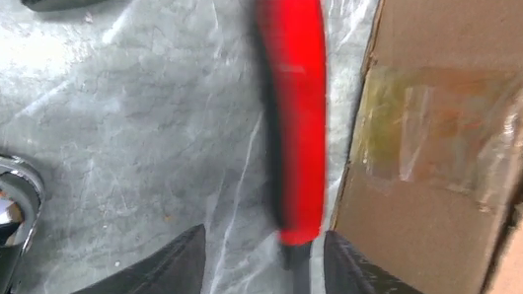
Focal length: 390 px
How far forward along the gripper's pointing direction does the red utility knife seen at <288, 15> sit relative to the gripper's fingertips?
Still 9.0 centimeters.
